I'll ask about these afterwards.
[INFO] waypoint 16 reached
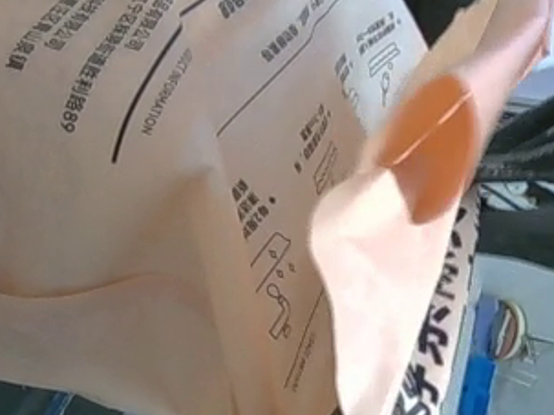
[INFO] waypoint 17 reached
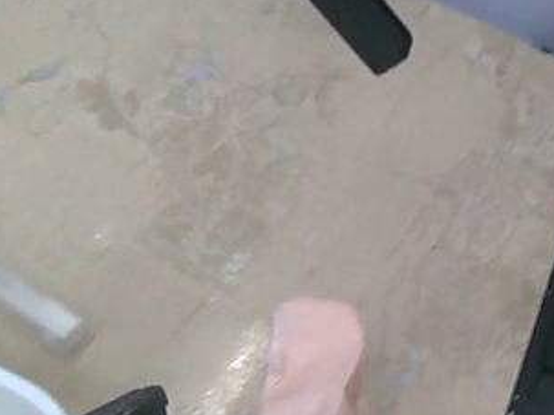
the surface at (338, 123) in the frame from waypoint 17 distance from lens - 629 millimetres
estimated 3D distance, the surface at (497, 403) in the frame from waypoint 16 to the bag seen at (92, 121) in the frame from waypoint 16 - 3012 millimetres
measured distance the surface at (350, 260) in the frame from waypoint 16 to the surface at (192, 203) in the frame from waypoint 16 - 52 millimetres
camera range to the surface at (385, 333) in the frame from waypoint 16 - 114 millimetres
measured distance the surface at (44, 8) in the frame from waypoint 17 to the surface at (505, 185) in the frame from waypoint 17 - 422 millimetres
